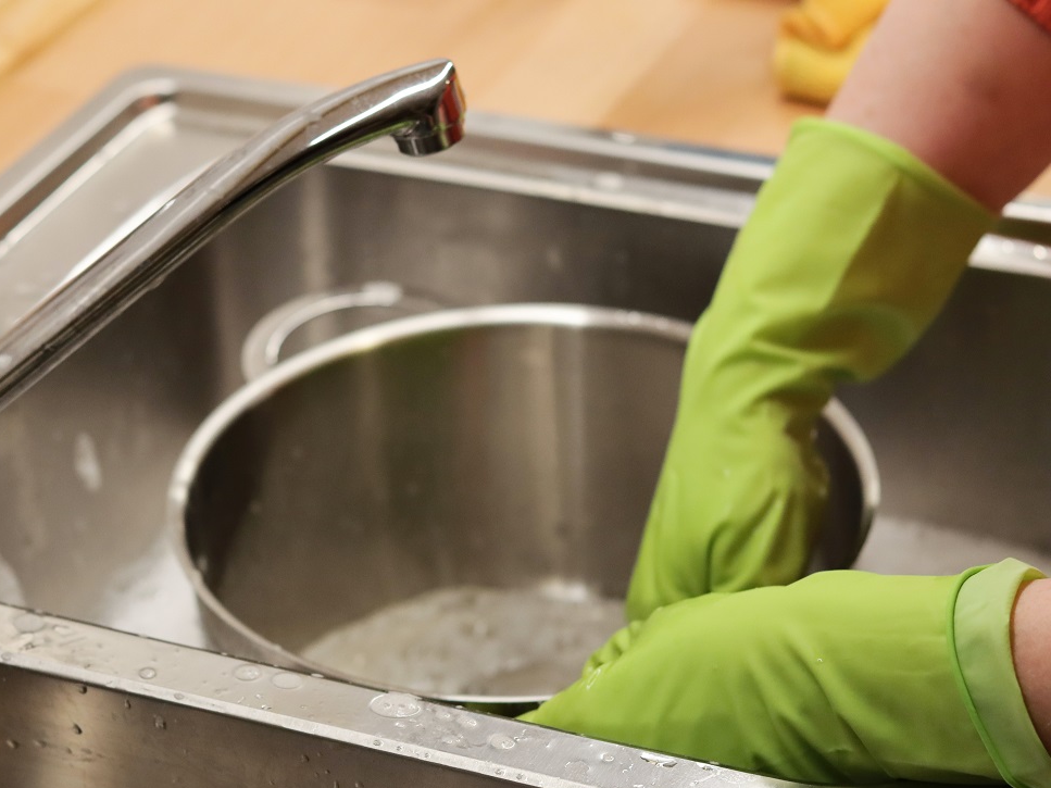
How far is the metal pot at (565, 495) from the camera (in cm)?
152.1
